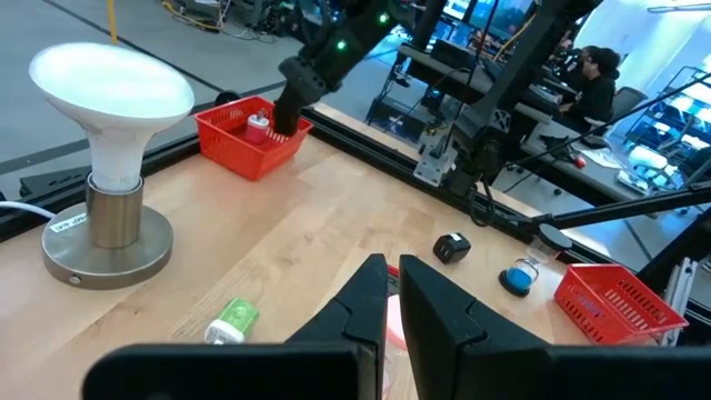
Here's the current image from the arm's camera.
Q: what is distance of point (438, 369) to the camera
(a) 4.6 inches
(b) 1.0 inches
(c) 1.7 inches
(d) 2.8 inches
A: (d) 2.8 inches
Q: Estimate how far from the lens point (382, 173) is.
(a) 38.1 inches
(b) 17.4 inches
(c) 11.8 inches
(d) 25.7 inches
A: (d) 25.7 inches
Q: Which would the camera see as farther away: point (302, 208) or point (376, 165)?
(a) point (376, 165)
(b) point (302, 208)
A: (a) point (376, 165)
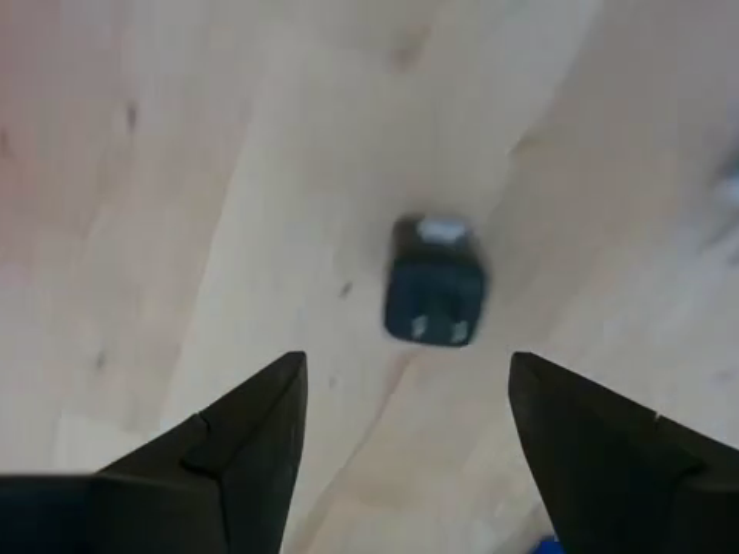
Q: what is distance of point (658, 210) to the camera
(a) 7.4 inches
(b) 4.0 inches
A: (a) 7.4 inches
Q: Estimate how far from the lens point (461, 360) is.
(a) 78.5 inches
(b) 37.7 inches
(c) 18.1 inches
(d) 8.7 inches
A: (d) 8.7 inches
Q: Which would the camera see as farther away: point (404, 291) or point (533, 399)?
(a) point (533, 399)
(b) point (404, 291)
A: (b) point (404, 291)
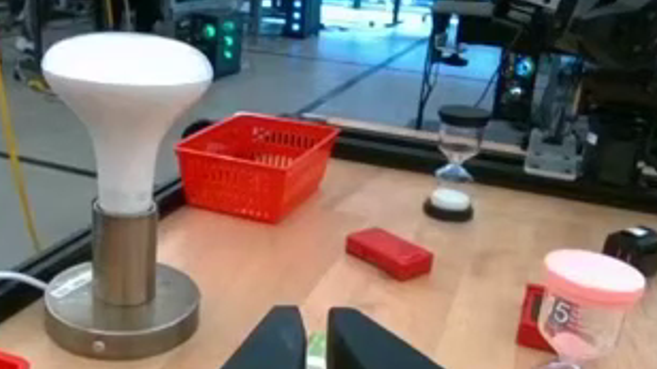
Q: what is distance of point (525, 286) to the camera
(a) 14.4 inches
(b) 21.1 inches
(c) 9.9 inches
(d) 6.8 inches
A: (b) 21.1 inches
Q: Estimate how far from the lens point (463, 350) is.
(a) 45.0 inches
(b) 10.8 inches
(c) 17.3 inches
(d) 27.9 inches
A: (c) 17.3 inches
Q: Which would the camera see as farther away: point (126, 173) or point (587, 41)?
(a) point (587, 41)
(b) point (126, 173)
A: (a) point (587, 41)
